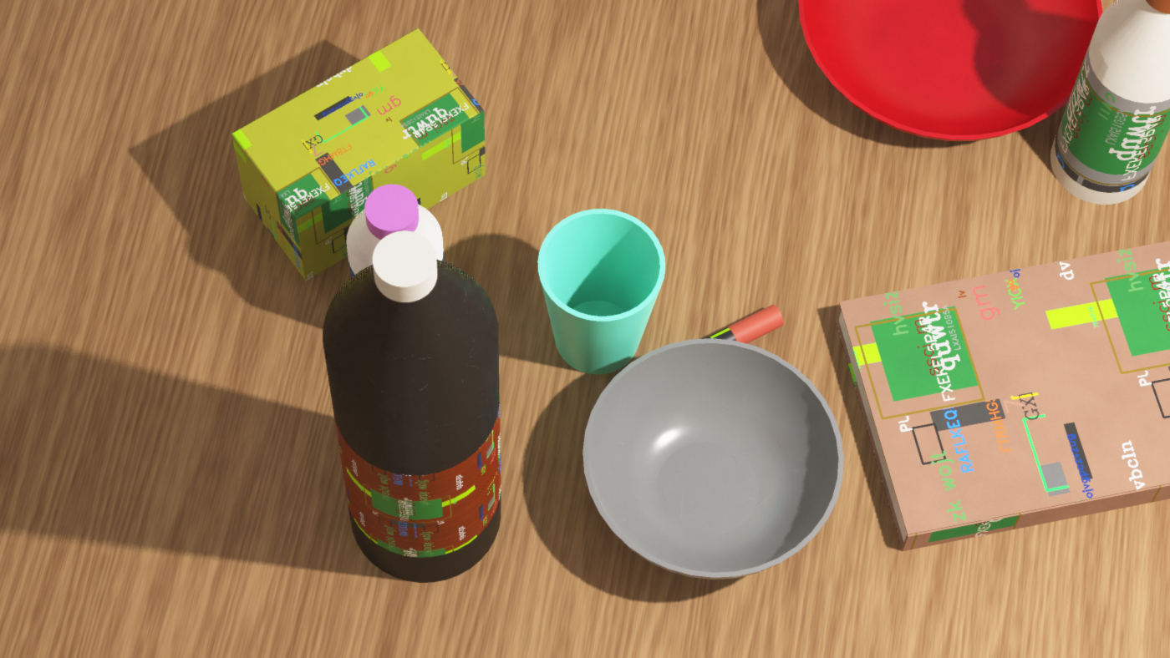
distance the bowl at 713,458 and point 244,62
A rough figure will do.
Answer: 0.4 metres.
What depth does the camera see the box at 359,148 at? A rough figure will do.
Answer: 1.5 metres.
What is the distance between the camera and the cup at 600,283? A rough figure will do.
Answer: 1.5 metres.
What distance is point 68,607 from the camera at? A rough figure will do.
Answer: 1.4 metres.
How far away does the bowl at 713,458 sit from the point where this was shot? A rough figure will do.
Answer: 1.5 metres.
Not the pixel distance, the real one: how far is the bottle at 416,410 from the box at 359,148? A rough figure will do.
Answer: 0.3 metres.
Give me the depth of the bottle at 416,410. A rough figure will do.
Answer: 1.2 metres.
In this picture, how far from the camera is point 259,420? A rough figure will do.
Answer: 1.5 metres.
